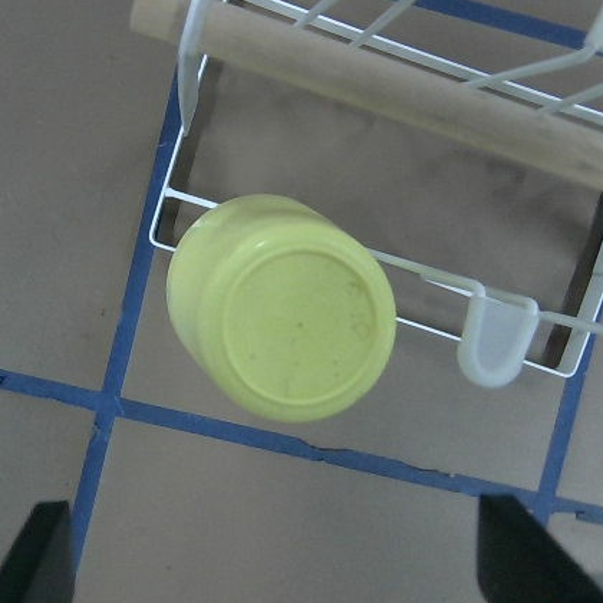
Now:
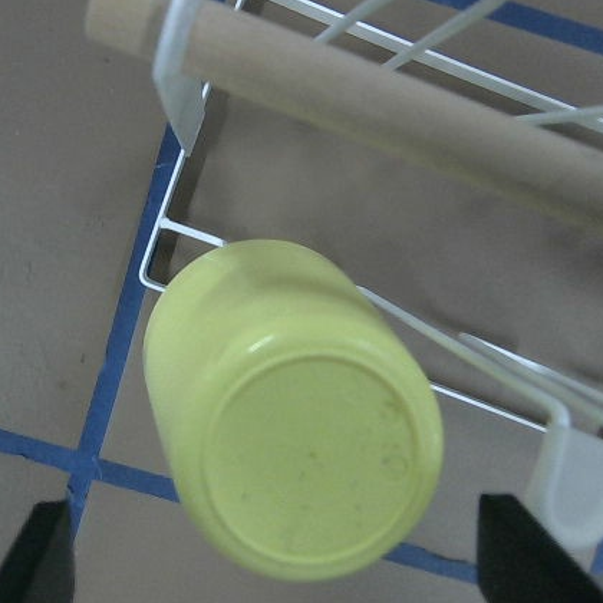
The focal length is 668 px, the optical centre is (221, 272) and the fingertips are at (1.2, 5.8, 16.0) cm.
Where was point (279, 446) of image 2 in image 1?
[276, 319]
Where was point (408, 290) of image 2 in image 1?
[377, 239]
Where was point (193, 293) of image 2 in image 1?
[204, 230]
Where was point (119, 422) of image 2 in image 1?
[136, 366]
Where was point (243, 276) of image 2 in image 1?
[242, 212]
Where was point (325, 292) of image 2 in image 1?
[304, 215]
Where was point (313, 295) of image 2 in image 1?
[296, 216]
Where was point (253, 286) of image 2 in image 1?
[251, 216]
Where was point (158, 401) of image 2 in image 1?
[180, 311]
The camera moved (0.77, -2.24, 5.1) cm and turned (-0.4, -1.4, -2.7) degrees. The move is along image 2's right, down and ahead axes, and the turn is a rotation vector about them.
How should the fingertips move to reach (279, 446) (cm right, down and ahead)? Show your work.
Match in image 1: (276, 319)
Lens distortion: small
Corrected for the turn = (276, 319) rotated by (0.4, 1.4, 2.7) degrees = (290, 317)
Disparity in y = 317 - 446 = -129 px
Pixels from centre = 317 - 272 = 45 px
Depth = (focal length · move down - pixels from centre · move ahead) / disparity = (668 · (-2.24) - 45 · 5.1) / (-129) = (-1496.32 - 229.5) / (-129) = -1725.82 / (-129) = 13.4 cm
Right of the camera = (x - centre x) · depth / focal length = (279 - 221) · 13.4 / 668 = 1.2 cm
Down from the camera = (y - centre y) · depth / focal length = (446 - 272) · 13.4 / 668 = 3.5 cm
Offset = (right, down, depth) - fingertips = (1.2, 3.5, 13.4) - (1.2, 5.8, 16.0) = (0.0, -2.3, -2.6) cm
Between the fingers? no
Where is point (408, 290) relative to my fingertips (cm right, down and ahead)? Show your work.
Match in image 1: (377, 239)
Lens distortion: small
Corrected for the turn = (377, 239) rotated by (0.4, 1.4, 2.7) degrees = (396, 242)
Disparity in y = 242 - 290 = -48 px
Pixels from centre = 242 - 272 = -30 px
Depth = (focal length · move down - pixels from centre · move ahead) / disparity = (668 · (-2.24) - (-30) · 5.1) / (-48) = (-1496.32 - (-153)) / (-48) = -1343.32 / (-48) = 28.0 cm
Right of the camera = (x - centre x) · depth / focal length = (408 - 221) · 28.0 / 668 = 7.8 cm
Down from the camera = (y - centre y) · depth / focal length = (290 - 272) · 28.0 / 668 = 0.8 cm
Offset = (right, down, depth) - fingertips = (7.8, 0.8, 28.0) - (1.2, 5.8, 16.0) = (6.6, -5.0, 12.0) cm
Between the fingers? no
